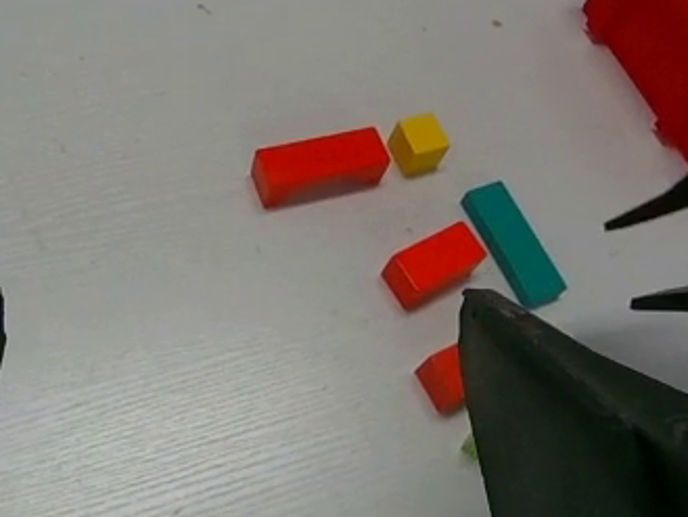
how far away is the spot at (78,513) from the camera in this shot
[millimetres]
It's 375 mm away.
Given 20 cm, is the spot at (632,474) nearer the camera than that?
yes
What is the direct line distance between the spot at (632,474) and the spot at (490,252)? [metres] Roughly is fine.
Around 0.41 m.
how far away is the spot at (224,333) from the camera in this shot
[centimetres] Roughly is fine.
Close to 43 cm.
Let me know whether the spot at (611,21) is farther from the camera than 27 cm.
yes
